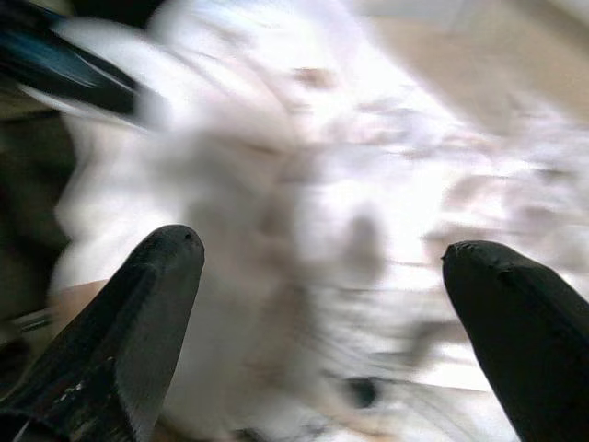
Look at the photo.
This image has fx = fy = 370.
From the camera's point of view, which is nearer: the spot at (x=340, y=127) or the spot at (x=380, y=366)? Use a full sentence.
Between the spot at (x=340, y=127) and the spot at (x=380, y=366), the one more in the foreground is the spot at (x=380, y=366).
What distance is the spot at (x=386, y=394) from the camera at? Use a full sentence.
The z-distance from the camera to the spot at (x=386, y=394) is 148 mm.
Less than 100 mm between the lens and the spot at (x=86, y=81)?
No.
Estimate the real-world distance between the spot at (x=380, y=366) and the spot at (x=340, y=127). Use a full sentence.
As the crow flies, the spot at (x=380, y=366) to the spot at (x=340, y=127) is 125 mm.
